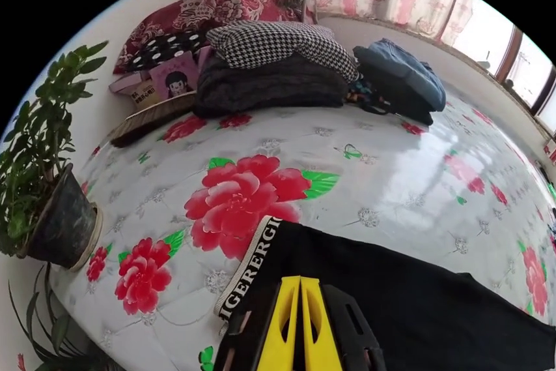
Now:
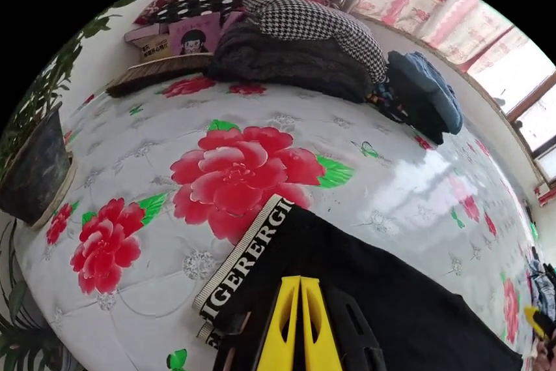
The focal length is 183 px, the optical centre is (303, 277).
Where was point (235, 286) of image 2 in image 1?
[243, 292]
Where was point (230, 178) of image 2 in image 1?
[231, 208]
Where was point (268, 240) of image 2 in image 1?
[265, 253]
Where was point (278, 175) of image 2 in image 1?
[270, 196]
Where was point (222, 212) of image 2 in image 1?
[229, 237]
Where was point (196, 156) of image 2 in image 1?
[202, 194]
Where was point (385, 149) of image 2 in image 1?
[369, 146]
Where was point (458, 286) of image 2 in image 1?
[465, 264]
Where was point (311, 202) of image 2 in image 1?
[300, 214]
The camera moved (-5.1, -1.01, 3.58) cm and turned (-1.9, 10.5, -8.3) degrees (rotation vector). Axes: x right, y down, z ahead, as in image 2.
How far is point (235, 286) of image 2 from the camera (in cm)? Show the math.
Match in image 1: (243, 292)
Lens distortion: small
Corrected for the turn = (243, 292) rotated by (1.9, -10.5, 8.3) degrees = (202, 275)
Parallax in x = 202 − 235 = -33 px
Pixels from centre = 202 − 303 = -101 px
Depth = (focal length × move right − pixels from centre × move ahead) ÷ parallax = (183 × (-5.1) − (-101) × 3.58) ÷ (-33) = (-933.3 − (-361.58)) ÷ (-33) = -571.72 ÷ (-33) = 17.3 cm
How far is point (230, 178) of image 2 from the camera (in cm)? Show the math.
Match in image 1: (231, 208)
Lens distortion: too large to triangulate
Depth ≈ 22.0 cm
